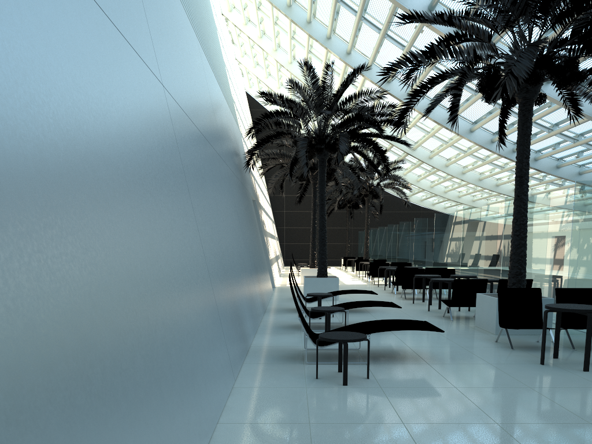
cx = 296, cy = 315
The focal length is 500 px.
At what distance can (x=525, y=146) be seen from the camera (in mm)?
8939

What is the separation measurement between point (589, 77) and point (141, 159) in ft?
31.2

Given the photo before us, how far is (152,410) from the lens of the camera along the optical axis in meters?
2.84

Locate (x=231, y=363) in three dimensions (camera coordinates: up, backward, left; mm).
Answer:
(-544, -5764, 737)

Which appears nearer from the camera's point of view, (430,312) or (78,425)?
(78,425)

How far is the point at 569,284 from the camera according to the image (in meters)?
8.75

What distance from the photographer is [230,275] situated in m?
7.28

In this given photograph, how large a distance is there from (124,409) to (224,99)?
43.4 ft

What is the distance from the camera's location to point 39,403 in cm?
174

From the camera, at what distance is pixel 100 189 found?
2.78 meters

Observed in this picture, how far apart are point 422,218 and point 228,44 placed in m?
13.3

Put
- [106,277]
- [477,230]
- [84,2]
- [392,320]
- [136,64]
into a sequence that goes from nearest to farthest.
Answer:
[106,277]
[84,2]
[136,64]
[392,320]
[477,230]

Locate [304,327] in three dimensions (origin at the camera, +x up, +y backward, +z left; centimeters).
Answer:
(-15, -656, -11)

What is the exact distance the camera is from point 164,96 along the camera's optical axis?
526 centimetres

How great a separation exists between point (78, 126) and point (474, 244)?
1320 centimetres

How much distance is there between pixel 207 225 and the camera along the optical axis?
623cm

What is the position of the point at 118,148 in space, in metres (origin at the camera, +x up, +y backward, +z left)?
(1.09, -3.28, 1.15)

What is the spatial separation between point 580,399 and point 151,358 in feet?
14.2

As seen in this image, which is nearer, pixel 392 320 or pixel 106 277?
pixel 106 277

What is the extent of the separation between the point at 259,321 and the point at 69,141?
7699 millimetres

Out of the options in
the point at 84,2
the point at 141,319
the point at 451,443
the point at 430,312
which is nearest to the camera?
the point at 141,319

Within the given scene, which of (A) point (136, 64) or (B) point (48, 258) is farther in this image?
(A) point (136, 64)

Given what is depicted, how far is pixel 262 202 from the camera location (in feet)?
78.1
